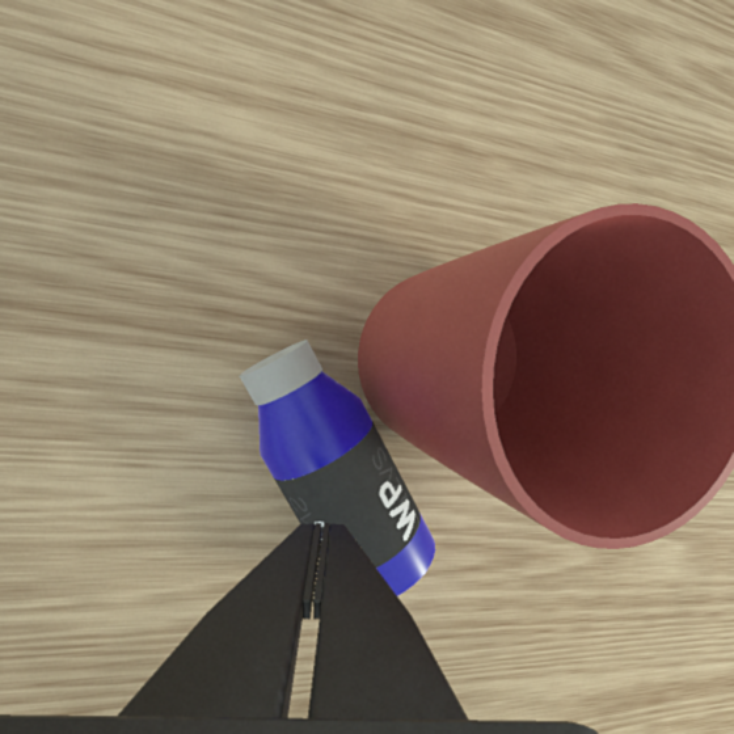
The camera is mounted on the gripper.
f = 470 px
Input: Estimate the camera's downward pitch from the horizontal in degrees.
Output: 73
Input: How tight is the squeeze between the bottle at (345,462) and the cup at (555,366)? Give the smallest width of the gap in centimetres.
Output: 0.6
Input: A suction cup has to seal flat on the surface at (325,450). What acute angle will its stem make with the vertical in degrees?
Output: 3
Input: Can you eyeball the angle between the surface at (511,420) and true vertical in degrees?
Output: 2
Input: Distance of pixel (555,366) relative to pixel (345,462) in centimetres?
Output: 10.7
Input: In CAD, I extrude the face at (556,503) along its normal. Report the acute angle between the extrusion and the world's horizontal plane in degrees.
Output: 0
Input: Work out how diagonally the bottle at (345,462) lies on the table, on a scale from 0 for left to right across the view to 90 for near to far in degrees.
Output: 62
